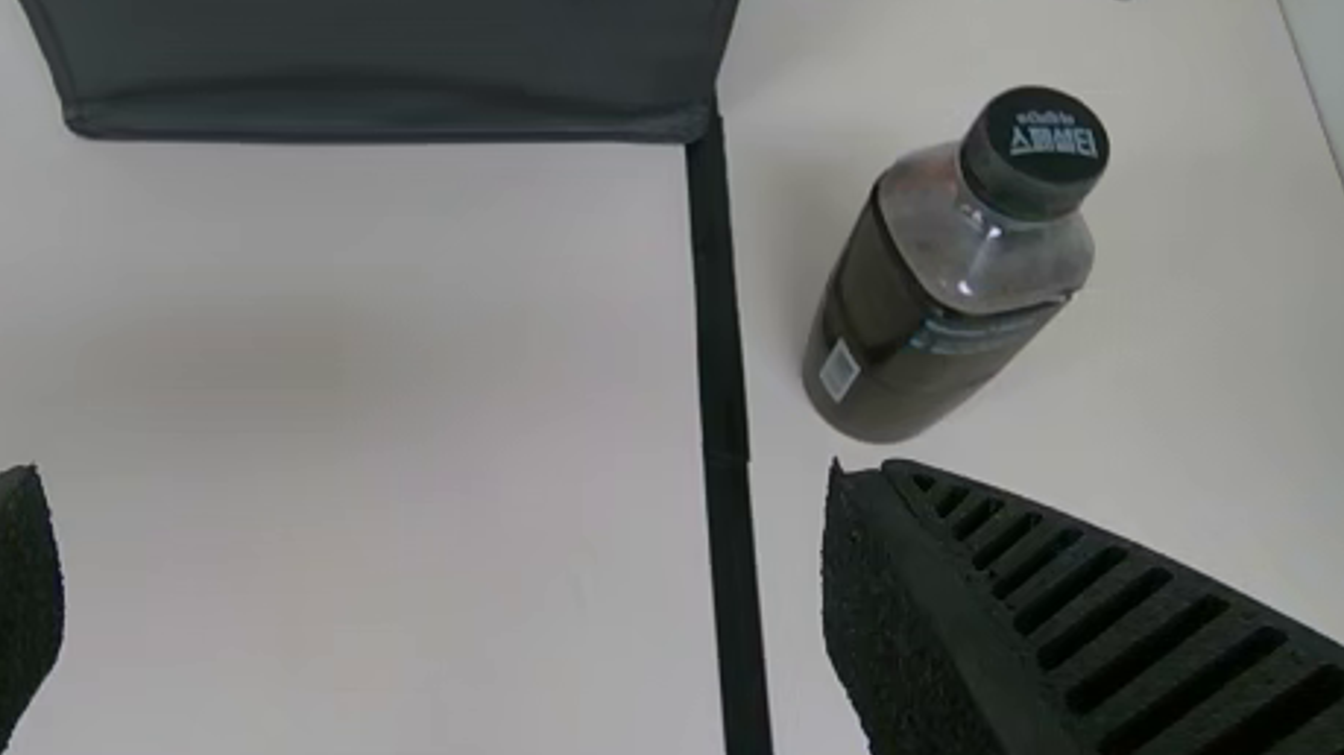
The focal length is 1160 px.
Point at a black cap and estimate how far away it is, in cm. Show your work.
Pixel: (1038, 144)
Endpoints: (993, 208), (1074, 101)
Size in the image = sqrt((1074 - 993)**2 + (208 - 101)**2) = 134 px
Real size ~ 4.0 cm
Distance from the camera = focal length * real size / size in the image = 1160 * 4.0 / 134 = 34.6 cm
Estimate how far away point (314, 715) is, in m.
0.42
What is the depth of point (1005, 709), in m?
0.08
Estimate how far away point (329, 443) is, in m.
0.47
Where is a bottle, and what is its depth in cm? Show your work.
Pixel: (973, 247)
Endpoints: (879, 184), (1032, 338)
Size in the image = sqrt((1032 - 879)**2 + (338 - 184)**2) = 217 px
Real size ~ 7.4 cm
Distance from the camera = focal length * real size / size in the image = 1160 * 7.4 / 217 = 39.6 cm
